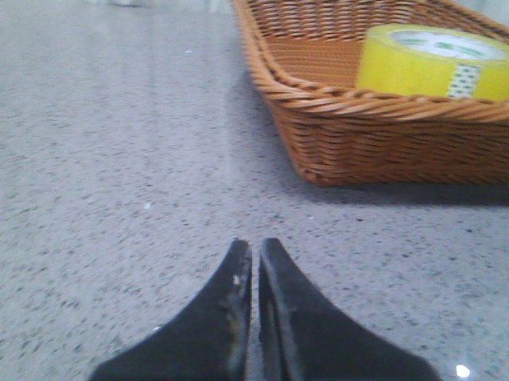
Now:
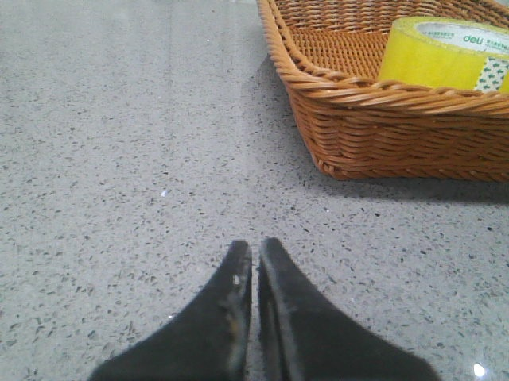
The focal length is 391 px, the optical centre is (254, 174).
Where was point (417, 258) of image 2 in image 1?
[399, 262]
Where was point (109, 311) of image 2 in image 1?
[95, 324]
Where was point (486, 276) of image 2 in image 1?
[467, 278]
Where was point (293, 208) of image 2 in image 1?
[277, 216]
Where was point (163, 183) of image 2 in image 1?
[147, 195]
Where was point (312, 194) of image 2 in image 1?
[295, 202]
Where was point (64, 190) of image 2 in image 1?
[46, 206]
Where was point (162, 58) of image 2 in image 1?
[144, 70]
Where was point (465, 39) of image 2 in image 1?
[437, 45]
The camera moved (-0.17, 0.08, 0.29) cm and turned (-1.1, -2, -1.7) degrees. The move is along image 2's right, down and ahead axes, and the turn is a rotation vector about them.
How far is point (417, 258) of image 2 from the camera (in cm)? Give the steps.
Same point in image 1: (399, 262)
Lens distortion: small
Without the rotation = (399, 262) rotated by (1.1, 2, 1.7) degrees = (411, 260)
Parallax in x = 411 − 417 = -6 px, too small to triangulate
Estimated depth ≈ 18.5 cm
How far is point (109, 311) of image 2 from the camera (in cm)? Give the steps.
Same point in image 1: (95, 324)
Lens distortion: small
Without the rotation = (95, 324) rotated by (1.1, 2, 1.7) degrees = (108, 309)
Parallax in y = 309 − 311 = -2 px, too small to triangulate
Estimated depth ≈ 14.8 cm
